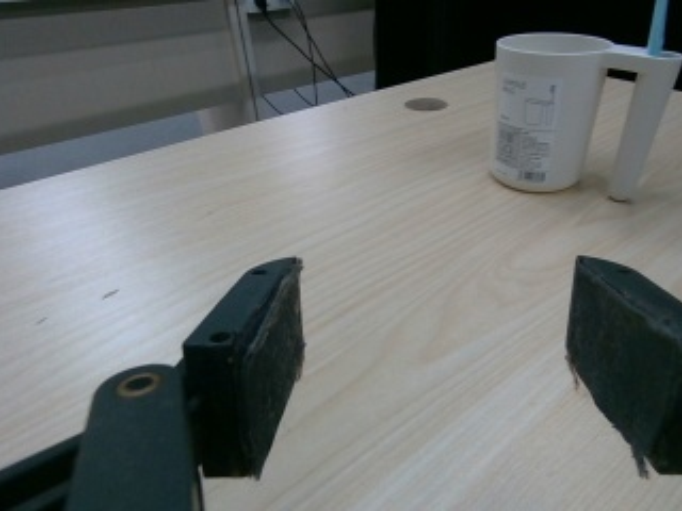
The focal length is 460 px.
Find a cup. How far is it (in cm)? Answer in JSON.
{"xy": [553, 67], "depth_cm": 28.2}
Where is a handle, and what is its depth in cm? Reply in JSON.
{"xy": [655, 69], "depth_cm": 26.9}
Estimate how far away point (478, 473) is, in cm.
16.5
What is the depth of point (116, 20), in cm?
123.0
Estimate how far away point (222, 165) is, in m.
0.391
